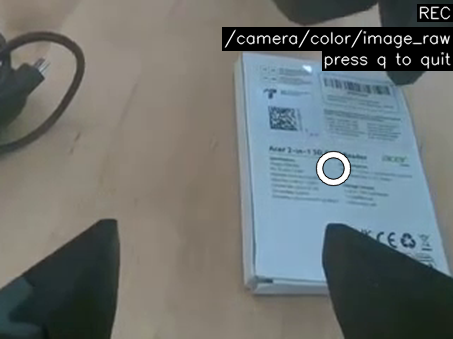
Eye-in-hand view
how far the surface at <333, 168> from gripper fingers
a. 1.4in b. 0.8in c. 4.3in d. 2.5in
c
